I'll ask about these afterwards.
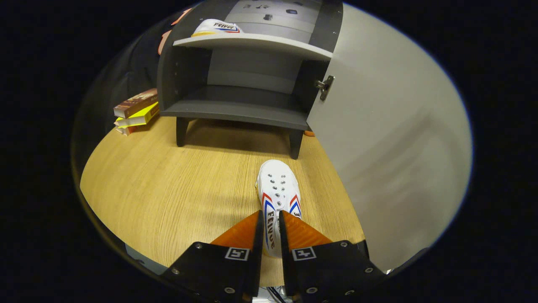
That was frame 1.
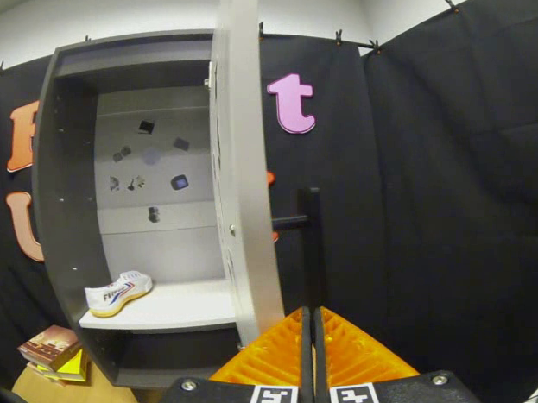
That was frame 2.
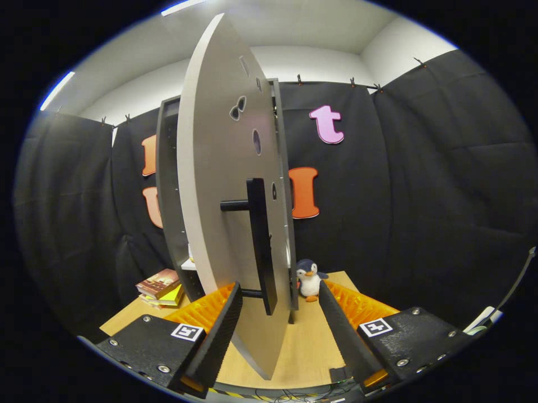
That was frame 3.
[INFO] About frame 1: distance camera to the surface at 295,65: 42.3cm.
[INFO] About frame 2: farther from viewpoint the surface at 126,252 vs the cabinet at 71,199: The surface at 126,252.
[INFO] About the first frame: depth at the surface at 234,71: 42.0cm.
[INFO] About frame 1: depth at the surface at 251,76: 44.7cm.
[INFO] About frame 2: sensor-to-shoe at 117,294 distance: 49.9cm.
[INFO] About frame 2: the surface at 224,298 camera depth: 60.4cm.
